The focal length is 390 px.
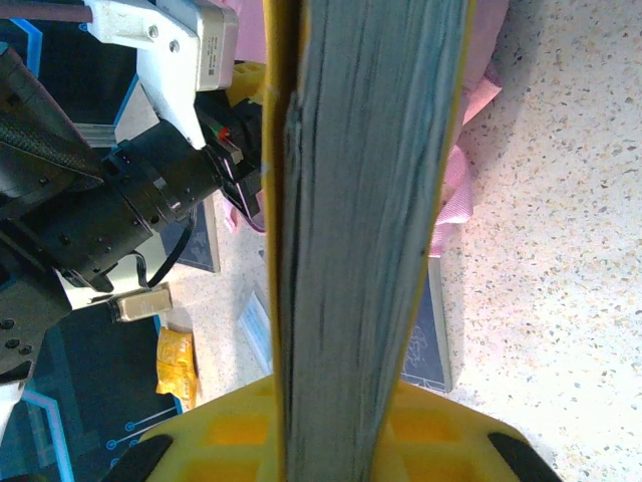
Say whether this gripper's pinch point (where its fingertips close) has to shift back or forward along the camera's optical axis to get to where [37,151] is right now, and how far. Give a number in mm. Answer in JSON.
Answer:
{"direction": "forward", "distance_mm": 96}

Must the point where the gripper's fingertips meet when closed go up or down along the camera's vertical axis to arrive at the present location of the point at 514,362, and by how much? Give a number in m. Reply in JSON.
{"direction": "down", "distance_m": 0.046}

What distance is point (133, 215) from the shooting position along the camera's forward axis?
235 millimetres

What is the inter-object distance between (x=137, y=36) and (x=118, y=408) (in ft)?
2.66

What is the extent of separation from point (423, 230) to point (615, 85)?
0.22 metres

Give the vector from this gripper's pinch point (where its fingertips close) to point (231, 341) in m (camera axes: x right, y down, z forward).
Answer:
(-0.138, 0.110, 0.493)

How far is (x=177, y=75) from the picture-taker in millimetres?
211

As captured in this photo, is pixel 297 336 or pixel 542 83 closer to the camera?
pixel 297 336

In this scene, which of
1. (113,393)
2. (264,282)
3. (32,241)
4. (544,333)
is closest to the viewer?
(32,241)

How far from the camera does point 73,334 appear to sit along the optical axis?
2.567 ft

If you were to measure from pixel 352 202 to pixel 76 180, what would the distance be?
21.5cm

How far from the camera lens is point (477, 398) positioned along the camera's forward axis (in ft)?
0.96

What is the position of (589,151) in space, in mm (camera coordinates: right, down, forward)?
(150, -53, 218)

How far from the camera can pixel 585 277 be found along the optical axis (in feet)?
0.75

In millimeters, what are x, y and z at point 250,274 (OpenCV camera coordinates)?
(-94, 39, 513)

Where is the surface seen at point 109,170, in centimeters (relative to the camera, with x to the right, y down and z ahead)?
(-12.6, -4.4, 23.1)

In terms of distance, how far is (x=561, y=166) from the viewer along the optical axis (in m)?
0.23

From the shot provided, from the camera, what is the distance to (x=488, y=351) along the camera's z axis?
11.08 inches

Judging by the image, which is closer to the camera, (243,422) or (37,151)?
(243,422)

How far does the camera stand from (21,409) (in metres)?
0.70

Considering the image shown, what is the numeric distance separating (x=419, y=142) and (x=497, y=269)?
245mm

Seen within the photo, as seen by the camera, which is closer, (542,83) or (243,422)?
(243,422)

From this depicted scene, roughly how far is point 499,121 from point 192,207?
0.21 m

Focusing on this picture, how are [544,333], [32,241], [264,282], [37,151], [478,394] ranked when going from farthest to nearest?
1. [264,282]
2. [478,394]
3. [544,333]
4. [32,241]
5. [37,151]

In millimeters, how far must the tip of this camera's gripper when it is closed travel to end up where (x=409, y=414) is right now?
27

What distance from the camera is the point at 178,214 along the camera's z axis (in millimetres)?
253
